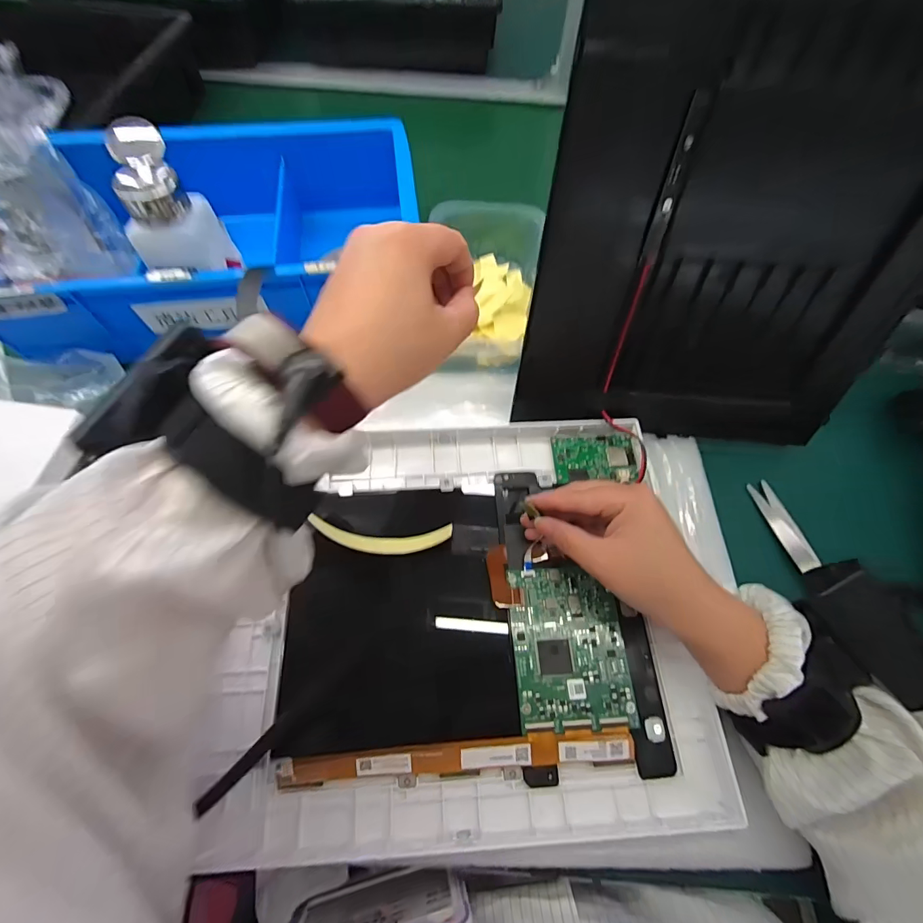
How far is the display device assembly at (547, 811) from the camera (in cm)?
28.7
